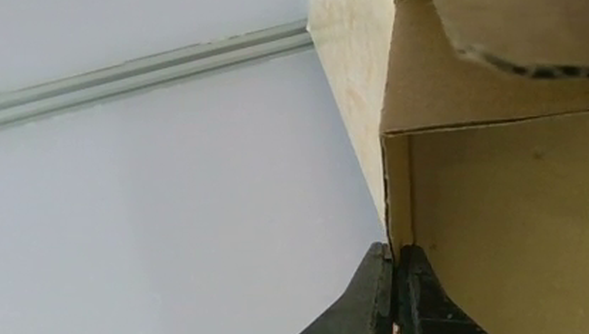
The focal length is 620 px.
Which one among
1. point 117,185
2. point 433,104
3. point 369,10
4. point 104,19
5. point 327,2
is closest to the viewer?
point 433,104

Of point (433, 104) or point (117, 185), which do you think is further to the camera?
point (117, 185)

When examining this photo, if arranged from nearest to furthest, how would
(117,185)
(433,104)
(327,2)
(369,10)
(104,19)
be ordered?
1. (433,104)
2. (369,10)
3. (327,2)
4. (104,19)
5. (117,185)

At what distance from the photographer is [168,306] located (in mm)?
731

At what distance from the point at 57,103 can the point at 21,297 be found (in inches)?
9.49

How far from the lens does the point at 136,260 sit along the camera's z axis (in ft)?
2.472

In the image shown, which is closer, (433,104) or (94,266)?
(433,104)

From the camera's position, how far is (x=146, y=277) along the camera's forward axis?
745mm

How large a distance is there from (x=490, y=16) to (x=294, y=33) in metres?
0.764

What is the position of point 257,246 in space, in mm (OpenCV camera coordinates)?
(-41, 96, 752)

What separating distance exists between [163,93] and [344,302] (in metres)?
0.757

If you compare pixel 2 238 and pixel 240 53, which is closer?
pixel 2 238

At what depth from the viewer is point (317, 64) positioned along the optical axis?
0.837 meters

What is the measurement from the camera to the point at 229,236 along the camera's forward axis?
759 mm

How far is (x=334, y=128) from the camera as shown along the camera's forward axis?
2.632 ft

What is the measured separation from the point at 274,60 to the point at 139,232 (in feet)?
0.923

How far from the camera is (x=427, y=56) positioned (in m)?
0.118

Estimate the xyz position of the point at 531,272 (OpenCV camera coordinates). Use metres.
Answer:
(0.072, 0.032, 0.177)

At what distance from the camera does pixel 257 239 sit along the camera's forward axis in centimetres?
75.5

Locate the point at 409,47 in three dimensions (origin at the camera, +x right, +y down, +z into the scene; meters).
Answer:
(0.023, -0.024, 0.120)

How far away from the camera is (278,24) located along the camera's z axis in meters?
0.825

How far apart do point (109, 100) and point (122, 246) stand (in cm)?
19.6

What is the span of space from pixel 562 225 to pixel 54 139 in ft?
2.458
